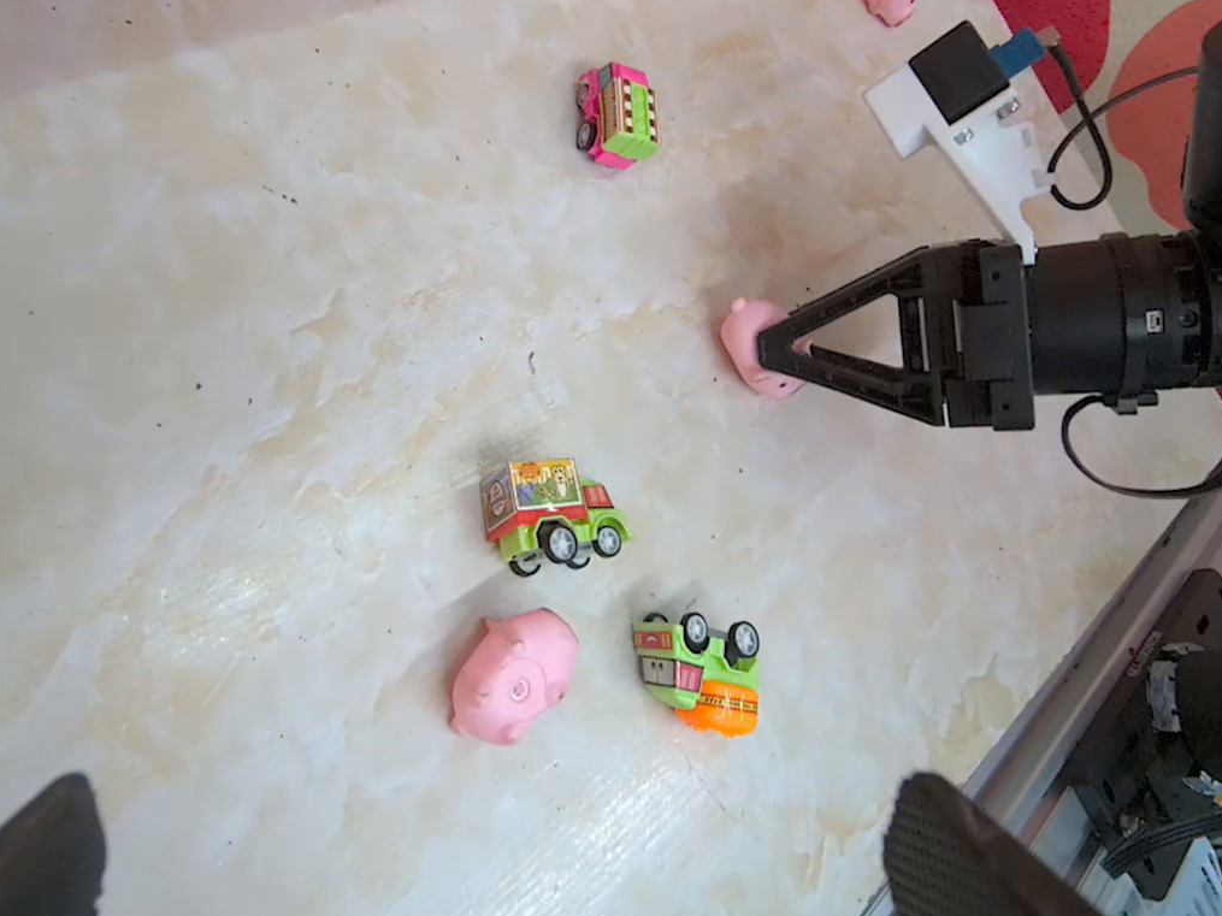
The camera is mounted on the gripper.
Out of the car at [698, 668] and the pink-green vehicle at [618, 131], closest to the camera is the car.
As far as I can tell, the pink pig at [513, 678] is 27.3 centimeters from the camera.
The span of the car at [698, 668] from edge to edge is 4.6 centimeters.
A gripper closing on the pink pig at [513, 678] needs an opening of about 3.4 centimeters.
